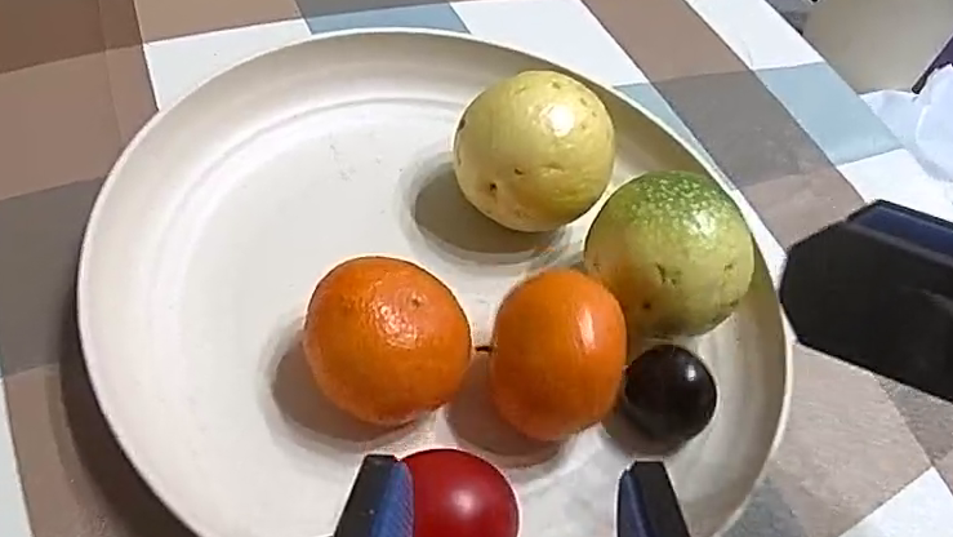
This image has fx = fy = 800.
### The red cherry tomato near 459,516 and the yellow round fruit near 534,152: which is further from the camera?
I think the yellow round fruit.

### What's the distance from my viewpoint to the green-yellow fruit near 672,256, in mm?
Close to 205mm.

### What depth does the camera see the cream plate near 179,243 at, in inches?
The depth is 8.1in.

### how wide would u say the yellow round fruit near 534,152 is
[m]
That'd be about 0.049m.

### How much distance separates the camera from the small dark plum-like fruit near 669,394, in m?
That's 0.205m.

